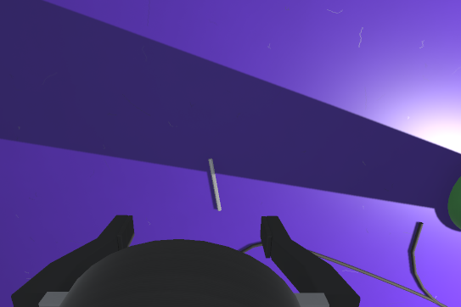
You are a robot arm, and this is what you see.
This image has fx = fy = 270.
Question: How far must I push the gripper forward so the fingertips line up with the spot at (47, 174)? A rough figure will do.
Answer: 4 inches

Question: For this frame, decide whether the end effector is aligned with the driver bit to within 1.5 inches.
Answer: Yes

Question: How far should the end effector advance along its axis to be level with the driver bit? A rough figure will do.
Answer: 4 inches

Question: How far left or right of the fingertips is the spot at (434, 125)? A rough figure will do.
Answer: Right: 8 inches

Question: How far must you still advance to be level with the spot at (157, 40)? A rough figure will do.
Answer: 4 inches

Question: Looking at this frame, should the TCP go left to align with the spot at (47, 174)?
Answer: Yes

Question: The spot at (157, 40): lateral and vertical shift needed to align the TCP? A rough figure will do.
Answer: Left: 1 inch, up: 4 inches

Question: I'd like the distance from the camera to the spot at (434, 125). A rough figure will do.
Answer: 10 inches

